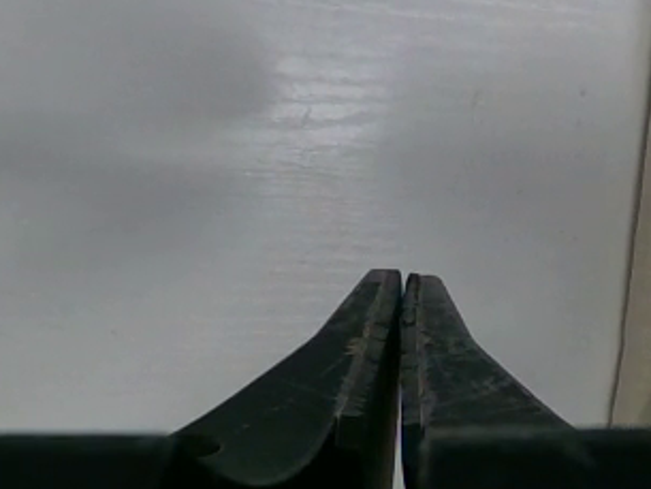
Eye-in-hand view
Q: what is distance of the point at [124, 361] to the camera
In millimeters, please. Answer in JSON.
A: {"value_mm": 207}
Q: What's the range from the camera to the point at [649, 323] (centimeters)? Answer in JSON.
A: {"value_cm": 25.0}
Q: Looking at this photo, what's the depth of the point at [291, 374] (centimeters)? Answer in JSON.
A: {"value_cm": 9.8}
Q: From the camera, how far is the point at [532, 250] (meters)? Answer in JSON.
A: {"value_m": 0.228}
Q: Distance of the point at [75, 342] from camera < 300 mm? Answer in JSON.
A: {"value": true}
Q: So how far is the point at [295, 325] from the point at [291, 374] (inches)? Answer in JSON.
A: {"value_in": 4.7}
